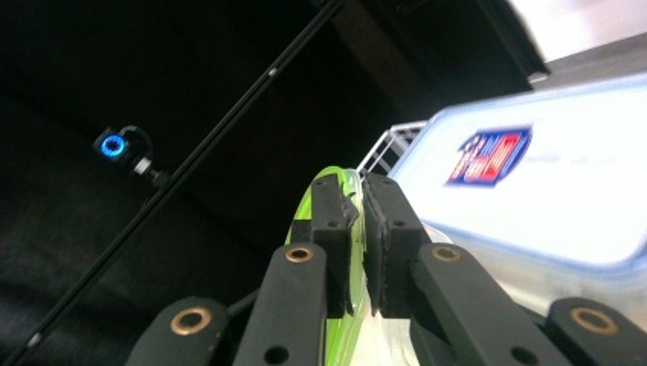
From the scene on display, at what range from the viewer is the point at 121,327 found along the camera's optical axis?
106.2cm

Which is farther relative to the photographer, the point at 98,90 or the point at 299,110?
the point at 299,110

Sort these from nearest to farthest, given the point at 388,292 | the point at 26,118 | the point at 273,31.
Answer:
the point at 388,292 < the point at 26,118 < the point at 273,31

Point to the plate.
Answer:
[304, 205]

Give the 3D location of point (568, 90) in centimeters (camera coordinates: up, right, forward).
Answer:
(5.8, 15.4, 20.6)

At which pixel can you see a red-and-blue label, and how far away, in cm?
(490, 157), 21.5 cm

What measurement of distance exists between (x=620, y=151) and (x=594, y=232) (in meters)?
0.046

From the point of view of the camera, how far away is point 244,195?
1.212 m

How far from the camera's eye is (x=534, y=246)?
0.512ft

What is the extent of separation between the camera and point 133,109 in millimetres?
1035

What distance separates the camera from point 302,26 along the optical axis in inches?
47.64

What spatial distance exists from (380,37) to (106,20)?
38.06 inches

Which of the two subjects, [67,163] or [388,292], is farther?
[67,163]

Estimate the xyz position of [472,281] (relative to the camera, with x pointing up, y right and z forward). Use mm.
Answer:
(-18, 28, 61)

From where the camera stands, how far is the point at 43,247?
37.96 inches

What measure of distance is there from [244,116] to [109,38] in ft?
1.492

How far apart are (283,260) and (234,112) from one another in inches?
42.98

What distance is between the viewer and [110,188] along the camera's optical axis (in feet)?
3.406

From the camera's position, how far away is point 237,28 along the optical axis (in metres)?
1.123
